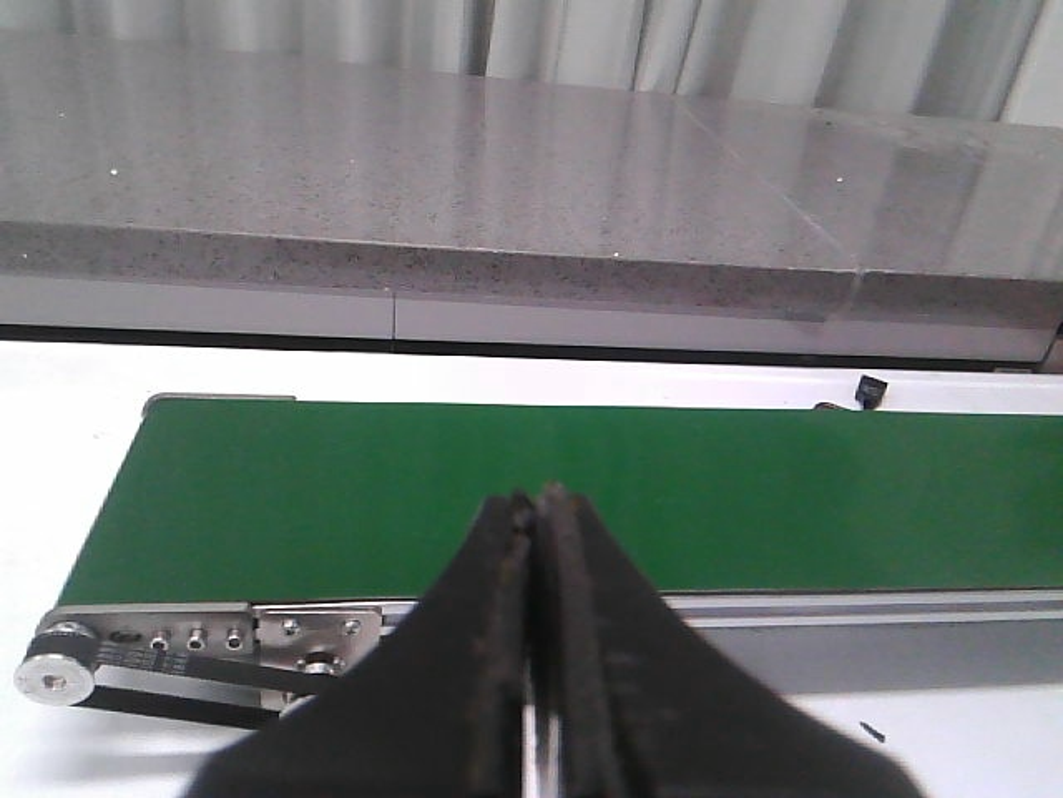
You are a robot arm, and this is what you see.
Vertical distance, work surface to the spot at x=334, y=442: 3 in
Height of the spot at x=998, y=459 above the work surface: 3 in
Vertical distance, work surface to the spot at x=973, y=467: 3 in
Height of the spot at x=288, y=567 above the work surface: 3 in
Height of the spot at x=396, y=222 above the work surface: 4 in
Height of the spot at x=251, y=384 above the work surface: 0 in
